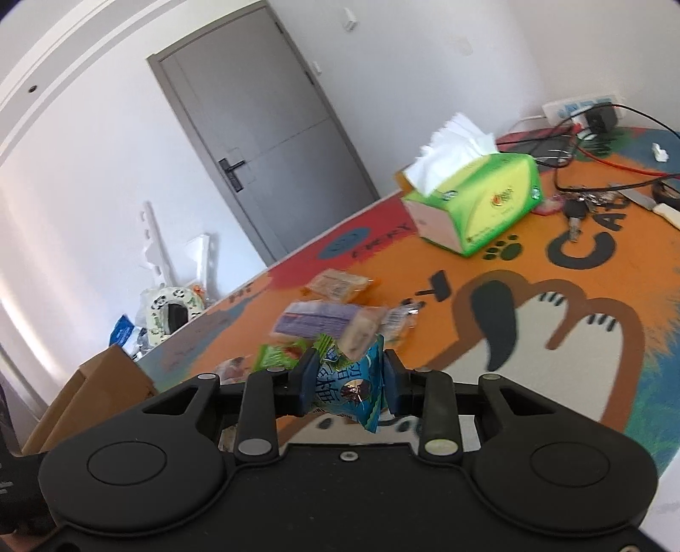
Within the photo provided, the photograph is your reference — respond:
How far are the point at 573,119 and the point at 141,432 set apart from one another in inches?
24.86

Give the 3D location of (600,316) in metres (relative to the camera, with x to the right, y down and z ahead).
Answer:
(0.163, 0.023, 0.158)

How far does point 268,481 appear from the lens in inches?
1.85

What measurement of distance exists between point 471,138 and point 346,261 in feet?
0.773

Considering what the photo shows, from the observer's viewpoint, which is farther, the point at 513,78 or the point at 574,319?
the point at 513,78

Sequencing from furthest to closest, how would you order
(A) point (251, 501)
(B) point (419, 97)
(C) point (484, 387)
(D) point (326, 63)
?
(D) point (326, 63) > (B) point (419, 97) > (C) point (484, 387) > (A) point (251, 501)

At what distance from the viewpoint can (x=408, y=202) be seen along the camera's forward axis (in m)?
0.341

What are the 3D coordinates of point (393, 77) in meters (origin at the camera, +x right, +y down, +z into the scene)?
(0.170, -0.772, 1.024)

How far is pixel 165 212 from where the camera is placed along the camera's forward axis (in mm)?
1706

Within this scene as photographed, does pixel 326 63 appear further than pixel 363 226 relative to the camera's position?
Yes

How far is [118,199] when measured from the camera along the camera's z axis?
1579 mm

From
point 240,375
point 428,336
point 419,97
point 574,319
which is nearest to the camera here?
point 574,319

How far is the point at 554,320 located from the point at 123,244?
218.9 cm

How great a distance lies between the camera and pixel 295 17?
1.316 m

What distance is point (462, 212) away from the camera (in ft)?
0.900

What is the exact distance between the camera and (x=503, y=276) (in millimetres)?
246

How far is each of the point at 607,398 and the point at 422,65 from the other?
1.048 metres

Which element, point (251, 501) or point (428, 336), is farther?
point (428, 336)

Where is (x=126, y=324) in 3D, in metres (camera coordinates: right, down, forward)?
(-1.509, 0.297, 1.771)

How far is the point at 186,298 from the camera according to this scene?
5.228 feet

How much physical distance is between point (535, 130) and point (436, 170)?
480mm

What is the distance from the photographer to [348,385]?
0.122 meters

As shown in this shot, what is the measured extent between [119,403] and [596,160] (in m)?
0.681
